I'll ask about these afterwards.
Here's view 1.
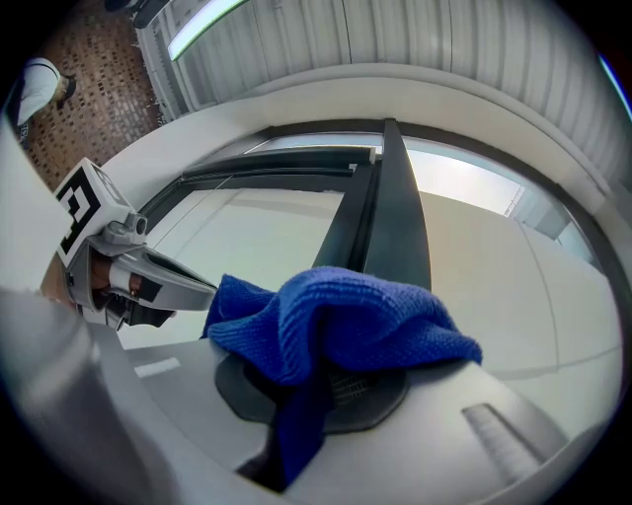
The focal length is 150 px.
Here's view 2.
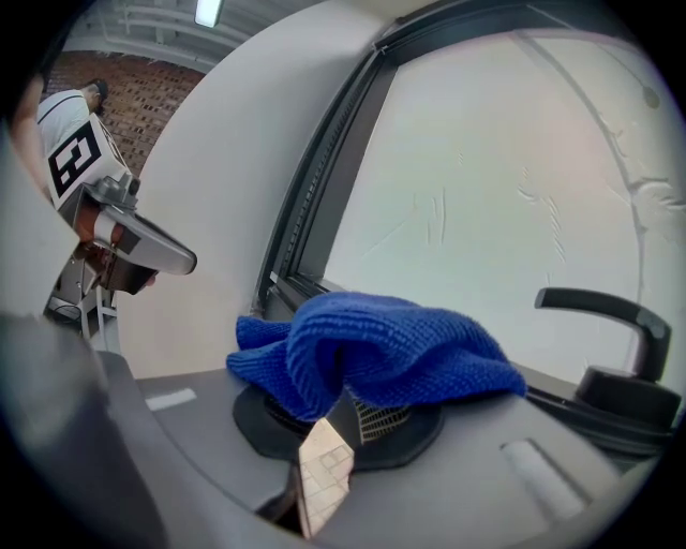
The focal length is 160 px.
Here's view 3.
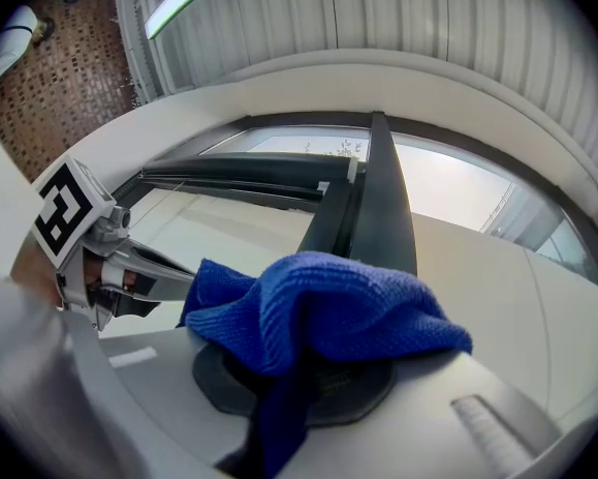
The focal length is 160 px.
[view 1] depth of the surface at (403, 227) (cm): 14.4
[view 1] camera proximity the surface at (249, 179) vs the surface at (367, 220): surface at (367, 220)
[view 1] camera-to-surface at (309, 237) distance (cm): 30.2
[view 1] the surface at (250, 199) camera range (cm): 43.5
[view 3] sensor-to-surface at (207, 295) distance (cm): 8.3
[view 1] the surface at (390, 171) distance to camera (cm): 22.0
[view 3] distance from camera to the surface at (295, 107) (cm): 84.3
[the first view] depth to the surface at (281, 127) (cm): 101.3
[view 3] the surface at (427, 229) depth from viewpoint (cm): 26.0
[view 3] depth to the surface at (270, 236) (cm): 28.4
